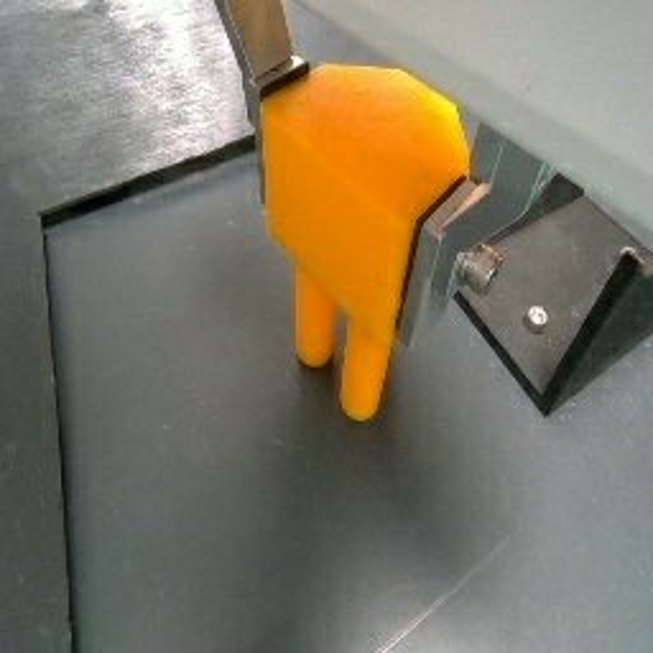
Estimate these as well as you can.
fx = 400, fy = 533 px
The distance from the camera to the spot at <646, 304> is 166 millimetres.
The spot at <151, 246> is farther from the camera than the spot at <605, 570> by 91 millimetres.
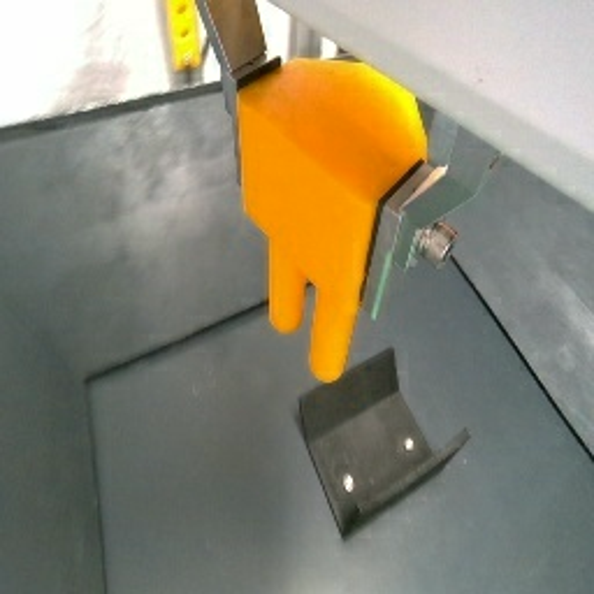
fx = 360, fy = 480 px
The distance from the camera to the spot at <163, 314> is 422 millimetres.
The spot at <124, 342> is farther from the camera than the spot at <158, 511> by 63 millimetres.
